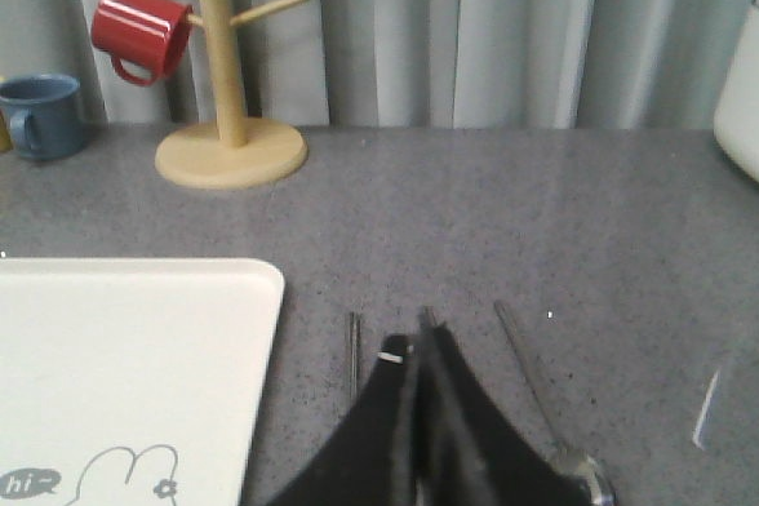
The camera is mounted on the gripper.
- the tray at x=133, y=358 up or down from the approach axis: down
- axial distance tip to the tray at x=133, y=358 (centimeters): 25
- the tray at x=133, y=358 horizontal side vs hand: left
